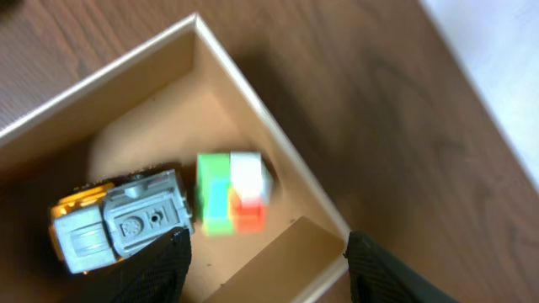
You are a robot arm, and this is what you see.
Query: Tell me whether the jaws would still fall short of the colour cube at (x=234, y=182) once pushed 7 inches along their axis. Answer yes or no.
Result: No.
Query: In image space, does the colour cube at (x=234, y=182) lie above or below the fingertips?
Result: Above.
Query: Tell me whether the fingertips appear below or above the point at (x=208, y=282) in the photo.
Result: Above.
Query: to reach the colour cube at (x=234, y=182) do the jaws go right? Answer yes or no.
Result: No.
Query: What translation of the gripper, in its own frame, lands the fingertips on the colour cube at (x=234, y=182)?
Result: Left 1.0 inches, down 1.5 inches, forward 4.3 inches.
